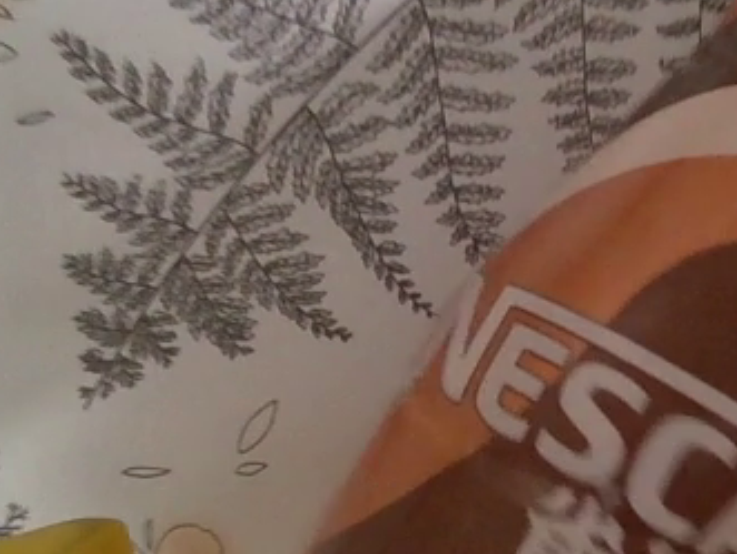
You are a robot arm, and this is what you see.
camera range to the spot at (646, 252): 3 inches
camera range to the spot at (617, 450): 3 inches
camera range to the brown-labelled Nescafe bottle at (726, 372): 3 inches
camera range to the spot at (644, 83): 5 inches
